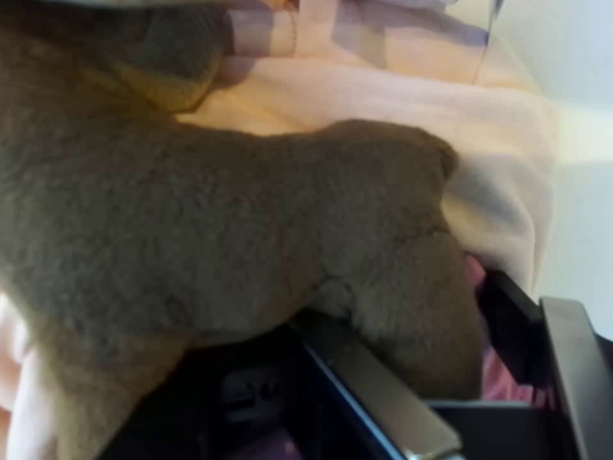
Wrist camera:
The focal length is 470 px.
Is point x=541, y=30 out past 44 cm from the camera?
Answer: no
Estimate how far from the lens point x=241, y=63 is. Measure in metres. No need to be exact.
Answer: roughly 0.14 m
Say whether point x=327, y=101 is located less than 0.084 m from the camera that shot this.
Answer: no
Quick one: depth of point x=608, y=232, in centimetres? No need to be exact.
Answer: roughly 22 cm
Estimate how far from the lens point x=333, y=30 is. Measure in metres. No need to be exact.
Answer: roughly 0.15 m
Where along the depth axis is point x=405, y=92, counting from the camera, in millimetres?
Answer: roughly 150 mm
